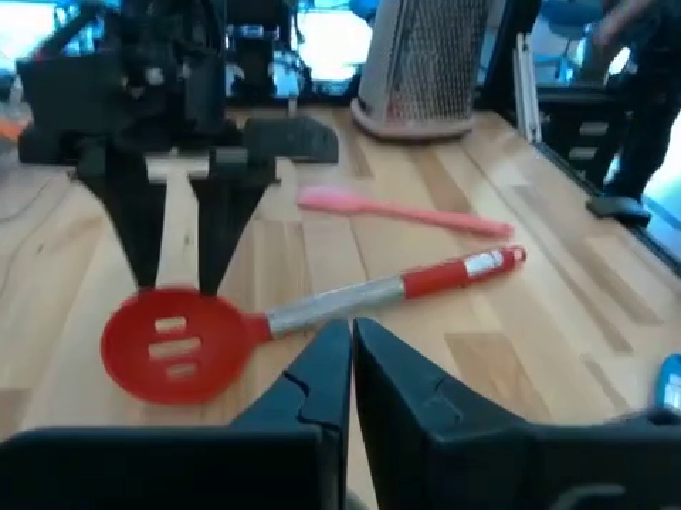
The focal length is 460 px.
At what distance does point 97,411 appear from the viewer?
0.25 metres

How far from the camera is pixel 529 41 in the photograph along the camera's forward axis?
65.3 cm

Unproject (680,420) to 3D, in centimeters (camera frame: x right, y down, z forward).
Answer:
(18.4, 9.0, 25.9)

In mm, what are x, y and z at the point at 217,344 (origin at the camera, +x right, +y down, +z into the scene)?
(-78, 57, 285)

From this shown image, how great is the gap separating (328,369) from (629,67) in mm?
860

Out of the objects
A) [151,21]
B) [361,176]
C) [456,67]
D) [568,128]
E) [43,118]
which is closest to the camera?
[43,118]

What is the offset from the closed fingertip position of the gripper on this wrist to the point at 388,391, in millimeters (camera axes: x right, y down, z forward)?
(5, 2, -36)

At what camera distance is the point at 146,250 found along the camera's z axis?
0.888ft

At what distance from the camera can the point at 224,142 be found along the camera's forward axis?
0.801 ft

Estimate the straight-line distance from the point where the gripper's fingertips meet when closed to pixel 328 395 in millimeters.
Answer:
43

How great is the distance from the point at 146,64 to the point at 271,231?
0.734ft

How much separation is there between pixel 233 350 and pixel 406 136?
386 mm

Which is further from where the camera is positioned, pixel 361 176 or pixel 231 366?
pixel 361 176

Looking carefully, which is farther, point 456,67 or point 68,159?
point 456,67

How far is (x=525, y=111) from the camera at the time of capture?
64.4 centimetres

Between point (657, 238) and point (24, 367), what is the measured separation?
21.38 inches

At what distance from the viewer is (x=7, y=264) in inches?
13.51

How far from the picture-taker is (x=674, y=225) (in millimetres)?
2206

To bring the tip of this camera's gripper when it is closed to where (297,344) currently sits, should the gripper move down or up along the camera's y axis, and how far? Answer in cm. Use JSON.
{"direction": "down", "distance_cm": 4.1}

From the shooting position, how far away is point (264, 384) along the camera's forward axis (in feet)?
0.92

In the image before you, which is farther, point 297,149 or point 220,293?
point 220,293

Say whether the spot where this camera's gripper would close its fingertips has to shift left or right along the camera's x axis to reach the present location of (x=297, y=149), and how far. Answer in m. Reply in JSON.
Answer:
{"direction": "left", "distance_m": 0.024}

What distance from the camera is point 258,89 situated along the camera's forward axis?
2.094 feet

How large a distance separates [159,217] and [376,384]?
24.1cm

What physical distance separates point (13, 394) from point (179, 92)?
0.20 m

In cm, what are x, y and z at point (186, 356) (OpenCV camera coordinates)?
(-9.4, 6.2, 27.4)

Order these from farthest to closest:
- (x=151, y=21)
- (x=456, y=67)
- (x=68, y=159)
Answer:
(x=456, y=67)
(x=68, y=159)
(x=151, y=21)
